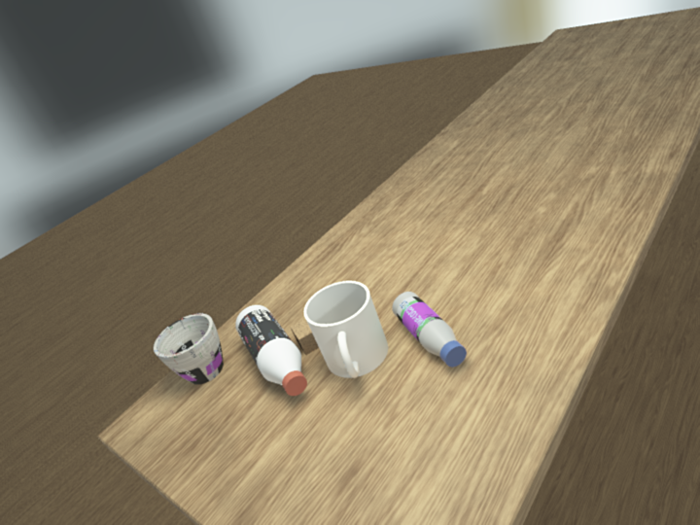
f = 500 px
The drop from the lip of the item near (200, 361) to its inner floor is 3 inches.
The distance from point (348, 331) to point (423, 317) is 4 inches.
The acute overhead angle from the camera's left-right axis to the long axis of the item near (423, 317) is 67 deg.
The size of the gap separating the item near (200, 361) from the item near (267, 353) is 1 inch.
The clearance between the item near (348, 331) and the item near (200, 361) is 6 inches.
